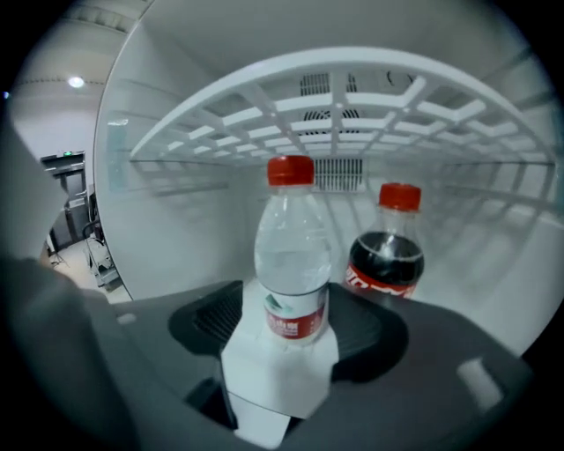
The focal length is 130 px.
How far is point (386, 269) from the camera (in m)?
0.072
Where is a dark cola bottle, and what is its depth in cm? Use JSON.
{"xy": [386, 261], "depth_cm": 7.4}
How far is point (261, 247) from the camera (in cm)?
9.0
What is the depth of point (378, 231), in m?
0.086
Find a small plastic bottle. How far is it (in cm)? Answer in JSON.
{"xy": [293, 251], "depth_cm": 8.2}
